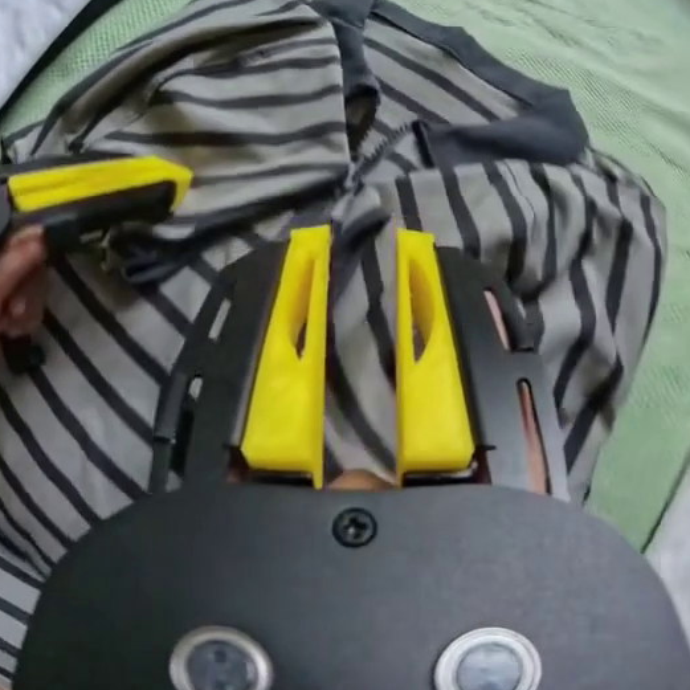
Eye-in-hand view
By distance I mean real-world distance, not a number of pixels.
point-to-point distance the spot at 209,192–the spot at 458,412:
24 cm
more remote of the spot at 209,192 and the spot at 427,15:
the spot at 427,15
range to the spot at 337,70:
24 cm
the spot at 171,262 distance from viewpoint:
24 cm
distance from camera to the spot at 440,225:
22 cm
